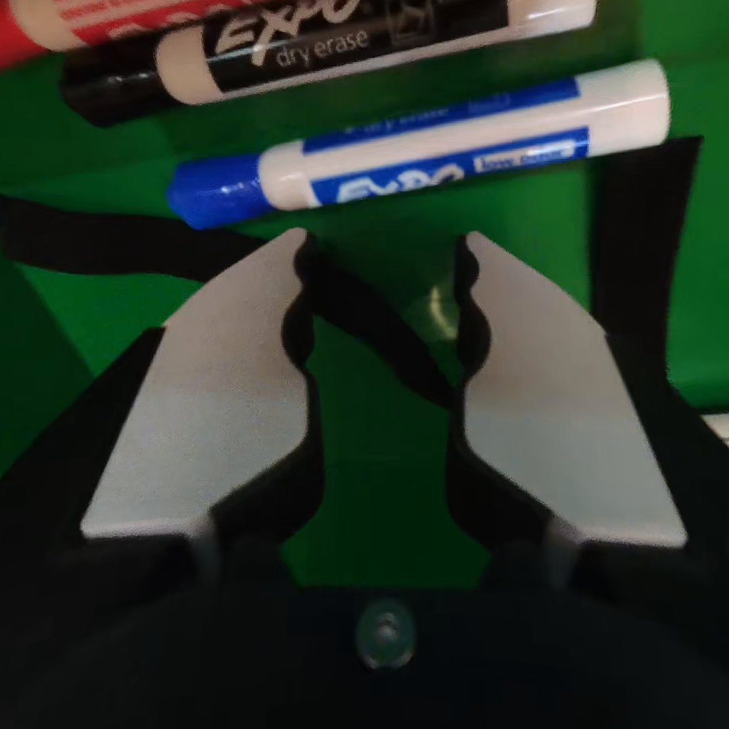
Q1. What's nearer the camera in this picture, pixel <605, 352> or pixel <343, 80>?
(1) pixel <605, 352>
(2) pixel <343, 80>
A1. 1

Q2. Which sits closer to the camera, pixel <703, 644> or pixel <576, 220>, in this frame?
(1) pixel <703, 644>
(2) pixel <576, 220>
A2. 1

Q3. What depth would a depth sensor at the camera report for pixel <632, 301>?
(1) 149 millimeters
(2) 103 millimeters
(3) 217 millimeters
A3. 1

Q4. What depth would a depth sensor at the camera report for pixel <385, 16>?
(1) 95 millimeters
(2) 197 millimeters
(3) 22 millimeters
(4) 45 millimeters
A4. 1

